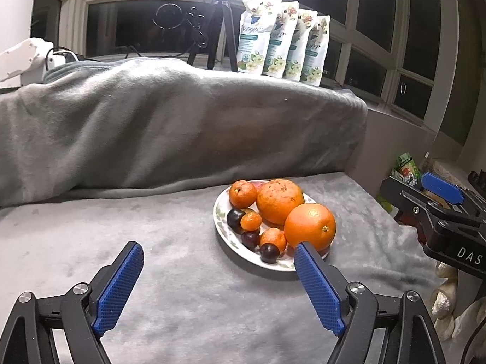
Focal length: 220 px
To fit around the small orange fruit near (241, 191), the fingers should spread 0.041m.
The photo places the large orange near (310, 223) at a depth of 0.232m.
